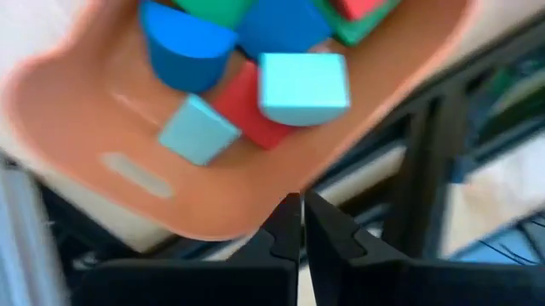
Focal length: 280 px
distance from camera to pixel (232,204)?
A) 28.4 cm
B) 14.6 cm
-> B
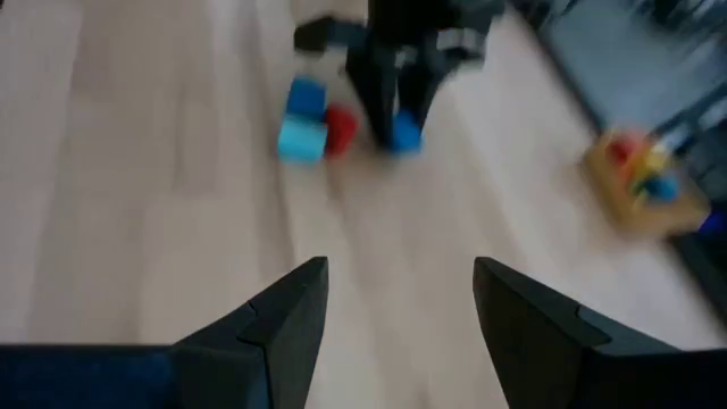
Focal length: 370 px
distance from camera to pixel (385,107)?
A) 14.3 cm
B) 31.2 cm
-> B
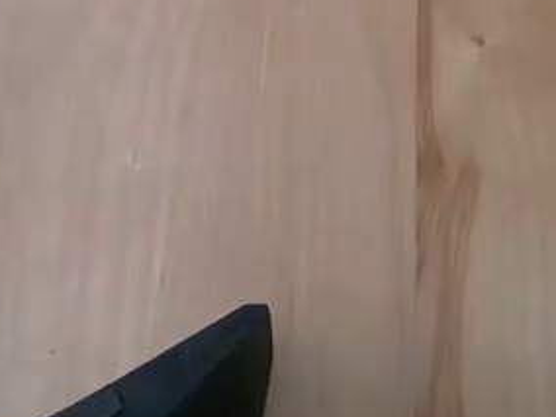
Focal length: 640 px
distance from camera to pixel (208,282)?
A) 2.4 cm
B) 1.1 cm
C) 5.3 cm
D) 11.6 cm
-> D
